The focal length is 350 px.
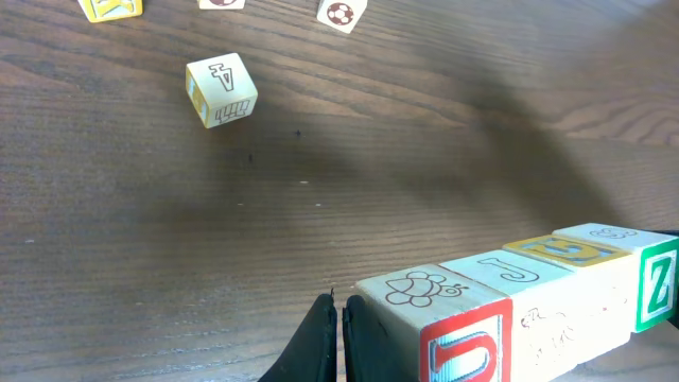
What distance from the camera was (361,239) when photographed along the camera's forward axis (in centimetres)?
23.6

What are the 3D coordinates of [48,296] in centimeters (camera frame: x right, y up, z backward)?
(-13.9, -5.0, -16.2)

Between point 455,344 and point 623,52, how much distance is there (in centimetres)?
58.3

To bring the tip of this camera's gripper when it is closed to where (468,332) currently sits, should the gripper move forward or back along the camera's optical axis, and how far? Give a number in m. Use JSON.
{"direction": "back", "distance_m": 0.017}

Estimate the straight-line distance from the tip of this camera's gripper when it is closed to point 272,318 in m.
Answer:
0.118

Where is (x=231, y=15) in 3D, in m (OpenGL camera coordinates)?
(-0.077, 0.124, -0.241)

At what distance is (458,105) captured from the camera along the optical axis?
1.018 feet

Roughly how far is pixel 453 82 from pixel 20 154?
0.312 meters

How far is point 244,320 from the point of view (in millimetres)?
193

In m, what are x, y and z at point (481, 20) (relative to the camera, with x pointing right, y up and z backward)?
(0.146, 0.179, -0.358)

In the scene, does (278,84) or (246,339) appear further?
(278,84)

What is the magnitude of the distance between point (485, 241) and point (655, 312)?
0.531ft

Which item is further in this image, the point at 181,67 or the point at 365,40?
the point at 365,40

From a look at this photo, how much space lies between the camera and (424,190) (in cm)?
26.9

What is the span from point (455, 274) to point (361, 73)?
0.211 meters

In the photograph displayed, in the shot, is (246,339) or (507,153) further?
(507,153)

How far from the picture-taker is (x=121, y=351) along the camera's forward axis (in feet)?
0.549

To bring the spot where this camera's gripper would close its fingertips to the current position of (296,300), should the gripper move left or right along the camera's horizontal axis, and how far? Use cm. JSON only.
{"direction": "left", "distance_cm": 2.6}

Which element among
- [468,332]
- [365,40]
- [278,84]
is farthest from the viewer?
[365,40]

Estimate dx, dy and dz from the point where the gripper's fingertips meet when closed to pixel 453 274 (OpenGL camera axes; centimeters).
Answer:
(3.3, 1.0, -0.4)

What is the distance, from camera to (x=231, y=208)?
207 mm

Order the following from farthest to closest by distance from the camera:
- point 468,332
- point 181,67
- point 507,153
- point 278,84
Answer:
point 507,153, point 278,84, point 181,67, point 468,332

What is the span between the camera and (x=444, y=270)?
0.104 metres

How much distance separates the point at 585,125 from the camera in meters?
0.385

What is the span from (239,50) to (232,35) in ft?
0.039

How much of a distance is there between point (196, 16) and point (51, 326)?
198 millimetres

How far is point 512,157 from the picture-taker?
1.054 ft
